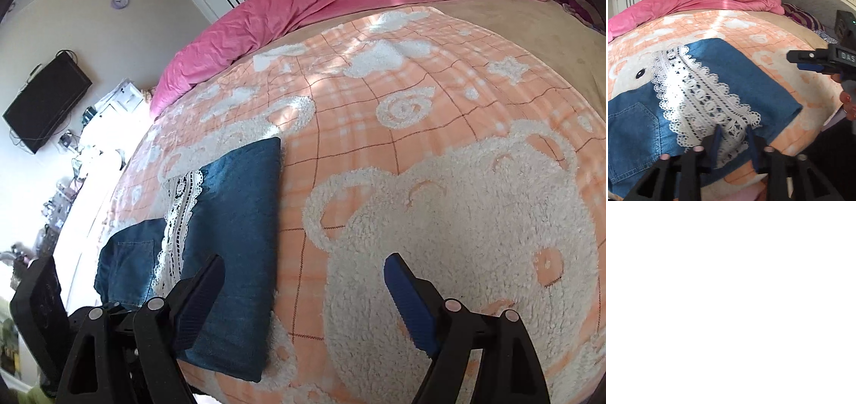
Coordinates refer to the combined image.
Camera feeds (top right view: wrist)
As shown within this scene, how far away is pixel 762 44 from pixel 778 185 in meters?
0.323

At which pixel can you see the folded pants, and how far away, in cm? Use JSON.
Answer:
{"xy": [705, 93], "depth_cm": 13.5}

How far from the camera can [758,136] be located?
9.8 cm

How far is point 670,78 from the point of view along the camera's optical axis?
0.141 m

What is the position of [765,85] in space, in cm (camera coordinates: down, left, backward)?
(-2.2, -4.9, -15.8)

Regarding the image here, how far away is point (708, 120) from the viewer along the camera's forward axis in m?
0.122

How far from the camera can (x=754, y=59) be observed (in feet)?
0.748

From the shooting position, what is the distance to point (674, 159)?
64 mm

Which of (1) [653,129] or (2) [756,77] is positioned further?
(2) [756,77]

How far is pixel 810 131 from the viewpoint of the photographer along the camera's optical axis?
16.5cm

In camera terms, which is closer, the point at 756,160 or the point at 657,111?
the point at 756,160

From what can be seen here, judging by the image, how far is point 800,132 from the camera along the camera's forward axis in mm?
158

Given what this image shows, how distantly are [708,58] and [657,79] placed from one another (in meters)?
0.094

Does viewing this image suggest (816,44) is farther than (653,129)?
Yes

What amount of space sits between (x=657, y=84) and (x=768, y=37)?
35.1 centimetres

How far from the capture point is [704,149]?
0.077m

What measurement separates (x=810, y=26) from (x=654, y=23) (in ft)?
3.906

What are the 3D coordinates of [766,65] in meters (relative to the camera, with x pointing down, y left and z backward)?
(-0.074, -0.073, -0.220)
